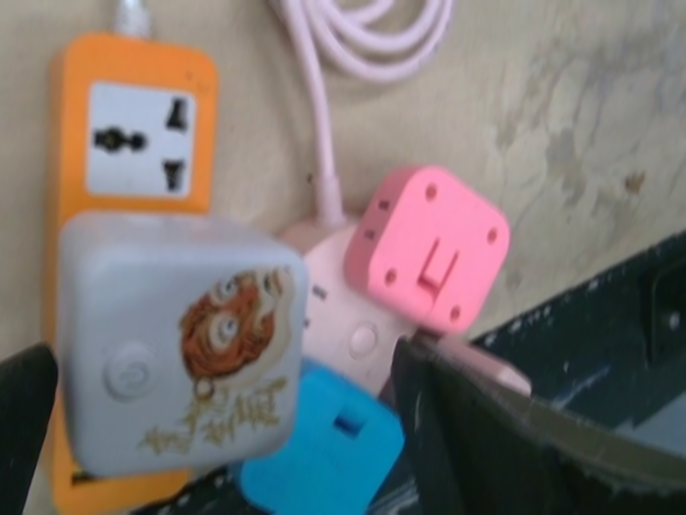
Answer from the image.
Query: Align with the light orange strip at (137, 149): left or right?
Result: left
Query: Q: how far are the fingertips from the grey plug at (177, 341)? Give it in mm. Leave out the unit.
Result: 24
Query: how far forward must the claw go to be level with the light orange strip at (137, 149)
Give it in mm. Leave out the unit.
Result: 61
